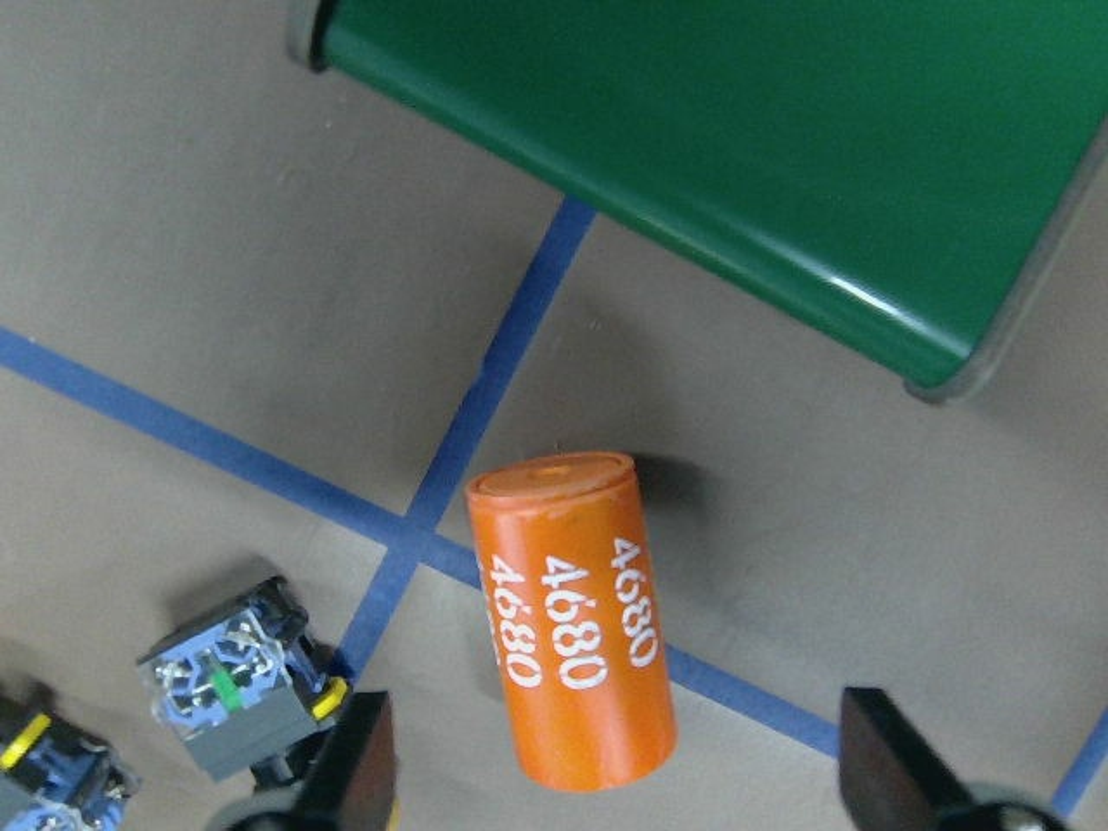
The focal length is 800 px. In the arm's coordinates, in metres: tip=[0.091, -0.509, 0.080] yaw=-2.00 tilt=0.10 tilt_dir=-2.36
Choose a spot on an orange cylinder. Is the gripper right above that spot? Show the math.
Orange cylinder: at (560, 528)
Spot straight below the gripper: (595, 630)
Error right in the picture ≈ -0.009 m
Error up in the picture ≈ 0.026 m
Picture right, in the arm's axes = (cos(yaw), sin(yaw)) = (cos(-2.00), sin(-2.00)) = (-0.416, -0.909)
Picture up, in the arm's axes = (-sin(yaw), cos(yaw)) = (0.909, -0.416)
Move = error right · picture right + error up · picture up = -0.009 · (-0.416, -0.909) + 0.026 · (0.909, -0.416) = (0.027, -0.003) m
Target = tip + move = (0.091, -0.509) + (0.027, -0.003) = (0.118, -0.512) m
Length of the move = √(0.027² + (-0.003)²) = 0.027 m
Lined up (within 0.02 m)? 0.027 ≥ 0.02, so no
